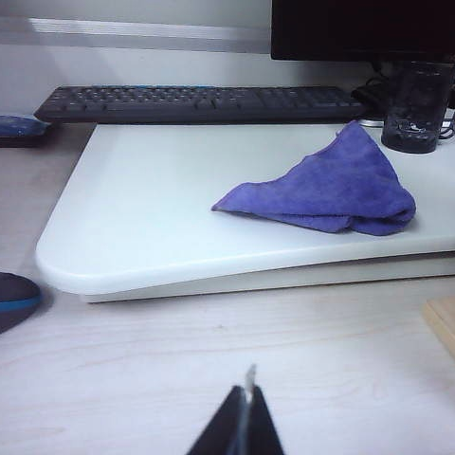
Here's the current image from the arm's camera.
1. Quick one: fingertip distance to the white platform at (134,231)? (in mm)
About 282 millimetres straight-line.
2. What lateral offset do the fingertips have to make up to be aligned with the purple cloth at (344,187)? (in mm)
Around 54 millimetres right.
3. Along the approach axis only, how far from the fingertips to the mouse at (9,298)? (in mm)
It's 185 millimetres.
4. How far left or right of the fingertips is the mouse at (9,298)? (in mm)
198 millimetres left, roughly.
5. Tool tip moves 130 millimetres along its heading. Still short of the purple cloth at (344,187) afterwards? Return a boolean.
true
